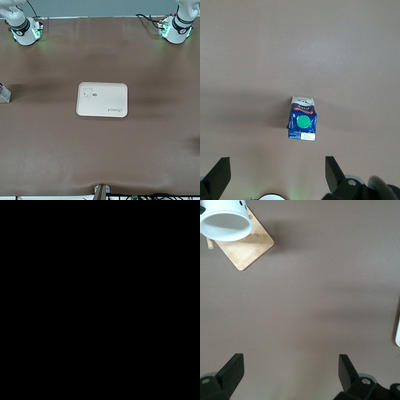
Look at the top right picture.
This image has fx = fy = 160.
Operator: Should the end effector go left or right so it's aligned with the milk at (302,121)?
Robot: right
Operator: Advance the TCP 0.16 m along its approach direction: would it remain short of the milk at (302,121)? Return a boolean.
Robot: True
